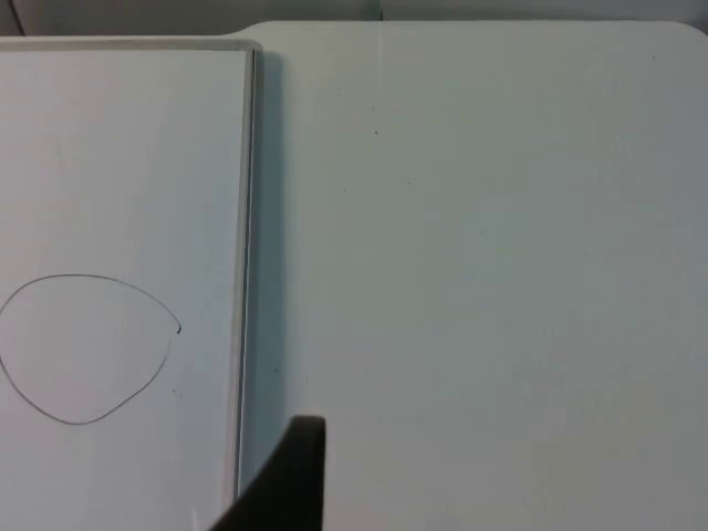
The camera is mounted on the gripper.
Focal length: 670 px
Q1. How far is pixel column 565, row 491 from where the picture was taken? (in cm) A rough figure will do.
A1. 39 cm

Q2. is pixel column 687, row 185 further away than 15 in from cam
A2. yes

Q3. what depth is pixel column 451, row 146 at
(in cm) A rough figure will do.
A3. 59 cm

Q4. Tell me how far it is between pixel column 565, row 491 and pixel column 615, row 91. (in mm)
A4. 416 mm

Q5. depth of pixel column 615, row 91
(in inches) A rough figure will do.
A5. 25 in

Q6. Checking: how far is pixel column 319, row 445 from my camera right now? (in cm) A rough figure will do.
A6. 10 cm

